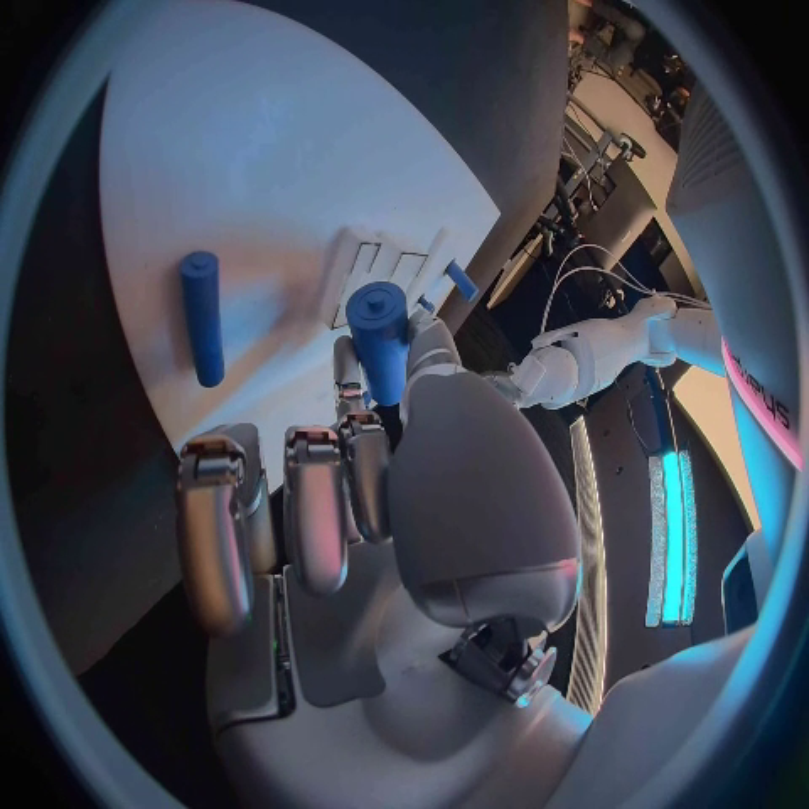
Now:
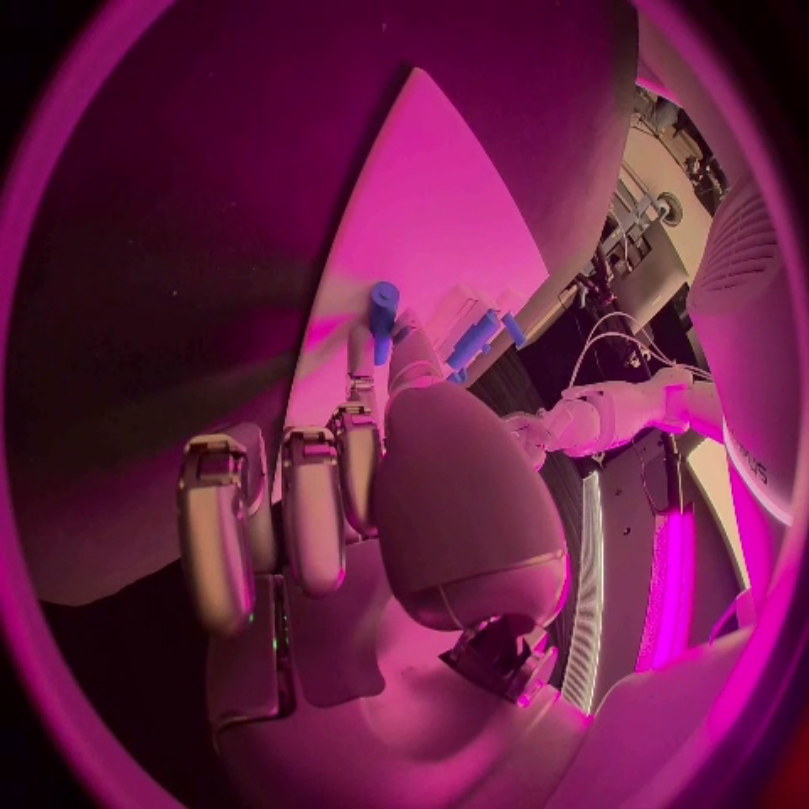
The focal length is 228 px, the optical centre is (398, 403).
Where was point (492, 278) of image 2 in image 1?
[409, 215]
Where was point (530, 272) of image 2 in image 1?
[469, 206]
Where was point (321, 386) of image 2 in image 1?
[199, 405]
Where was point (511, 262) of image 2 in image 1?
[432, 190]
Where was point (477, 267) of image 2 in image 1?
[372, 199]
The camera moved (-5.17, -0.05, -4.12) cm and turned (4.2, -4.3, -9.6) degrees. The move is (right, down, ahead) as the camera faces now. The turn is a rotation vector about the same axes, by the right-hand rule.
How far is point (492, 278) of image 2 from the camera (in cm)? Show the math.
Match in image 1: (409, 215)
Lens distortion: too large to triangulate
Depth by eye ≈ 18.7 cm
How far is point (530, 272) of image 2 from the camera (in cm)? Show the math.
Match in image 1: (469, 206)
Lens distortion: too large to triangulate
Depth by eye ≈ 23.7 cm
